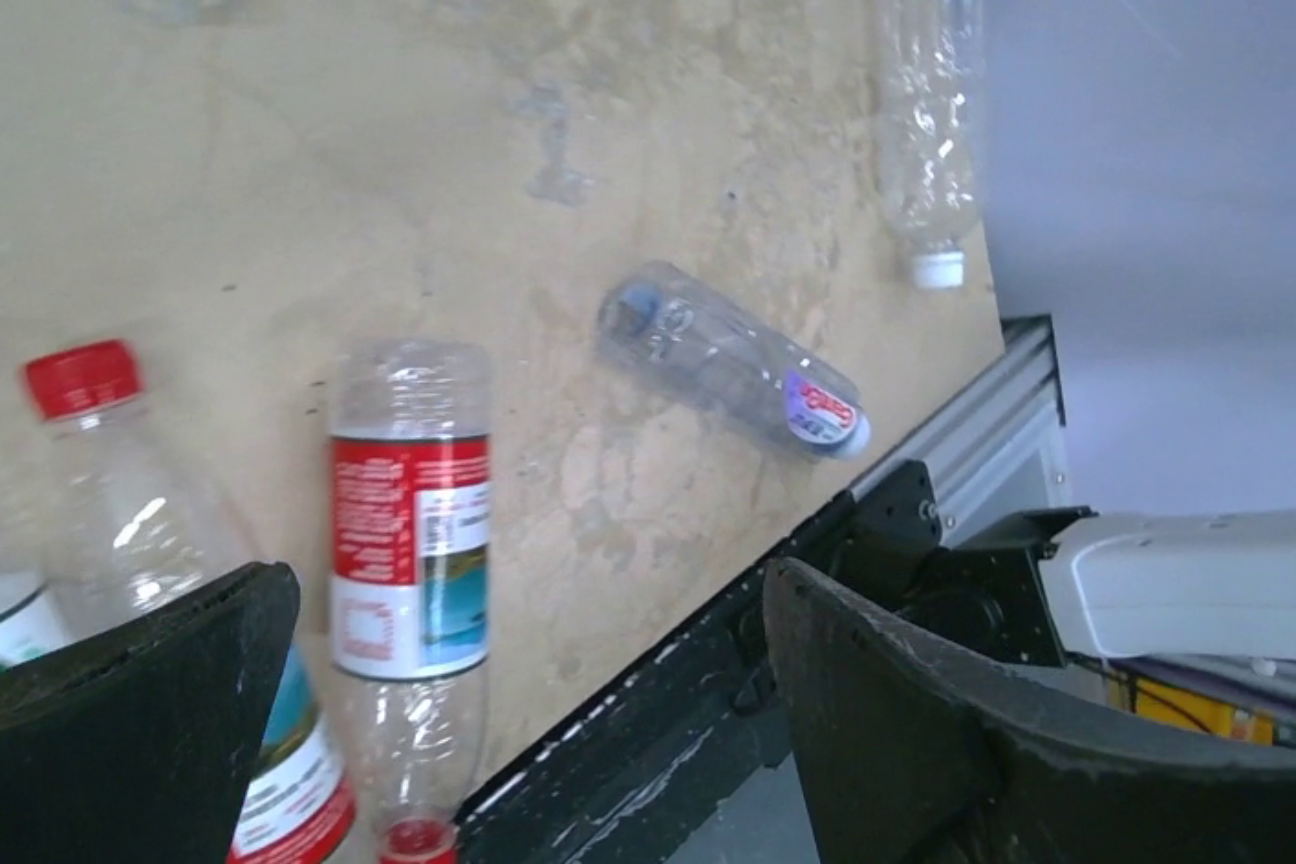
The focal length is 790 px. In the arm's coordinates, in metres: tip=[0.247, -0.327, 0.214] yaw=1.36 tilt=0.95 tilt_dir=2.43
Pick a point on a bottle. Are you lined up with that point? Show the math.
Bottle: pixel (676, 334)
Going straight down, the gripper lands at: (264, 484)
Offset right in the image ~ 0.202 m
Offset up in the image ~ 0.070 m
Image right, in the arm's axes = (cos(yaw), sin(yaw)) = (cos(1.36), sin(1.36)) = (0.209, 0.978)
Image up, in the arm's axes = (-sin(yaw), cos(yaw)) = (-0.978, 0.209)
Move = offset right * image right + offset up * image up = 0.202 * (0.209, 0.978) + 0.070 * (-0.978, 0.209) = (-0.026, 0.212) m
Goal = tip + move = (0.247, -0.327) + (-0.026, 0.212) = (0.221, -0.115) m
Distance to move = sqrt((-0.026)**2 + 0.212**2) = 0.214 m
Lined up (within 0.02 m)? 0.214 >= 0.02, so no
